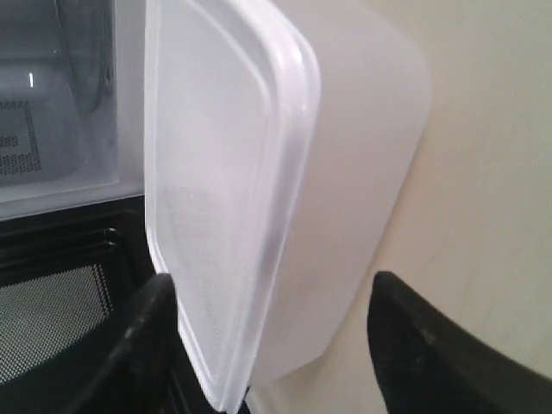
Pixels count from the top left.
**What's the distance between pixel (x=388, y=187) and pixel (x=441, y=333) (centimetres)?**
approximately 8.5 cm

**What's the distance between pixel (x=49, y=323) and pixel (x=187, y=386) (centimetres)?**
approximately 11.9 cm

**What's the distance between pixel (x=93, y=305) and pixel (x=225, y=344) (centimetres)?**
approximately 20.1 cm

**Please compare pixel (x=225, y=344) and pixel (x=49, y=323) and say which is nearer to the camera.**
pixel (x=225, y=344)

